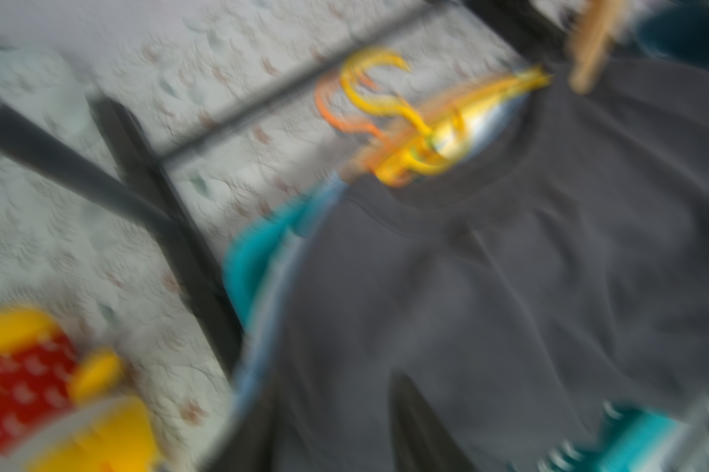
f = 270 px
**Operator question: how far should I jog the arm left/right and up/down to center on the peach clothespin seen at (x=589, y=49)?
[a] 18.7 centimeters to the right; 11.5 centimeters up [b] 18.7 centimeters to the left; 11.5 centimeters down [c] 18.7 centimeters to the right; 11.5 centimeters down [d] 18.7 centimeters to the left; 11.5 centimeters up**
a

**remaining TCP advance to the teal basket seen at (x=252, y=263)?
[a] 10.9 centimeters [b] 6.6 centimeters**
a

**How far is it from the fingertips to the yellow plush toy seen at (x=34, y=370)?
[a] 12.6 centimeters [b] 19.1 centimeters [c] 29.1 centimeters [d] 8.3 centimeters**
c

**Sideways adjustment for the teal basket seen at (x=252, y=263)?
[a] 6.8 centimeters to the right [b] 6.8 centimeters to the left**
b

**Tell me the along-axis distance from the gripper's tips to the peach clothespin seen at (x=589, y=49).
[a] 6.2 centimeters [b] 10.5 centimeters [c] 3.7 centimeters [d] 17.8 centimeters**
d

